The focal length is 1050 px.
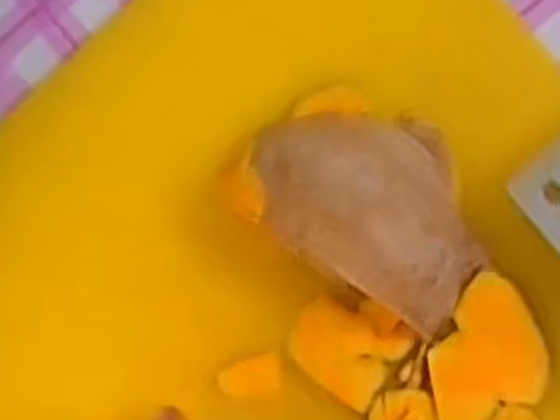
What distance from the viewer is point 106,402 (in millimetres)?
550

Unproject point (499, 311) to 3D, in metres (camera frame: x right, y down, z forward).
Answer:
(0.104, 0.048, 0.491)

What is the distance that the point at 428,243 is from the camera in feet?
1.535

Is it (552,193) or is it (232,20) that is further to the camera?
(232,20)

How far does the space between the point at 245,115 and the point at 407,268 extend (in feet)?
0.387

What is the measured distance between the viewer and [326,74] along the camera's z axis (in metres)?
0.504

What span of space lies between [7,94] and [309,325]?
191mm

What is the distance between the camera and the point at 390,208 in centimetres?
46.5

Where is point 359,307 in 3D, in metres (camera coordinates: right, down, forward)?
(0.038, 0.047, 0.499)

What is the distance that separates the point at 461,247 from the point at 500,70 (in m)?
0.084

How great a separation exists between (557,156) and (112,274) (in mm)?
233

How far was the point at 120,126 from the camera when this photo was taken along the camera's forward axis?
0.533 m

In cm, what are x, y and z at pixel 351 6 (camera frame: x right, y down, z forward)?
(3.3, -9.4, 49.4)

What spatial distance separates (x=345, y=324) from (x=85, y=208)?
14.8cm

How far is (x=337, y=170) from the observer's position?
1.544 ft

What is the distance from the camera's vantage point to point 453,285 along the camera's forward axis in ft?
1.567

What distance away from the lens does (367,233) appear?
1.502 ft

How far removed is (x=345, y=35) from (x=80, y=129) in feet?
0.467

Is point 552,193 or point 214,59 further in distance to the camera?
point 214,59

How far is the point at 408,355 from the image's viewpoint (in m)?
0.500
